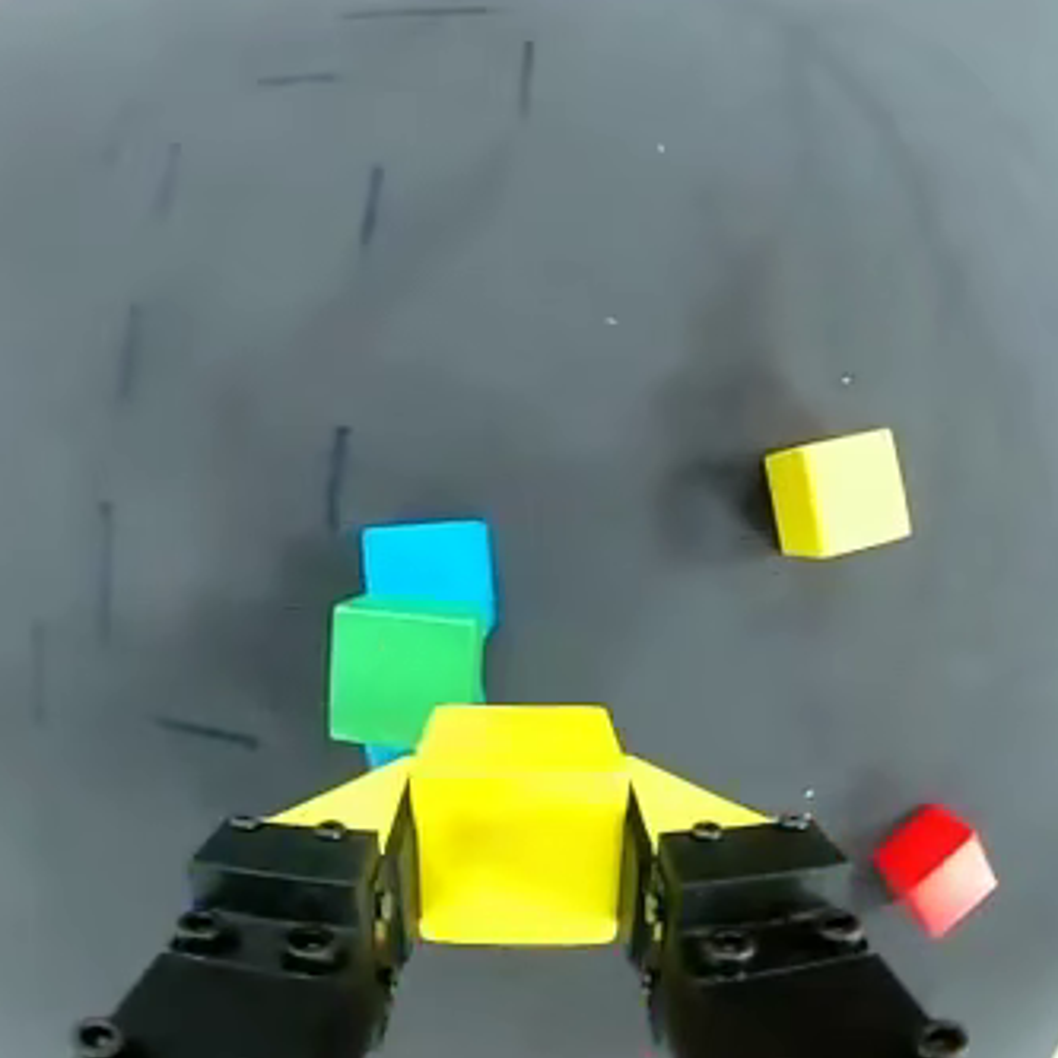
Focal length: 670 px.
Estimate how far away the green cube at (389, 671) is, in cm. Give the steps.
Physical size ≈ 3.3 cm
Edges: (332, 665), (480, 681)
Apparent size = sqrt((480 - 332)^2 + (681 - 665)^2) = 149 px
Distance from the camera = focal length * physical size / apparent size = 670 * 3.3 / 149 = 14.8 cm
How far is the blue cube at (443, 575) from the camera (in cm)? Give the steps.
Physical size ≈ 3.2 cm
Edges: (366, 575), (490, 575)
Apparent size = 490 - 366 = 124 px
Distance from the camera = focal length * physical size / apparent size = 670 * 3.2 / 124 = 17.3 cm
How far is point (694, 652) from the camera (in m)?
0.192
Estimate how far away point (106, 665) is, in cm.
19.7
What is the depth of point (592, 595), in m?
0.194
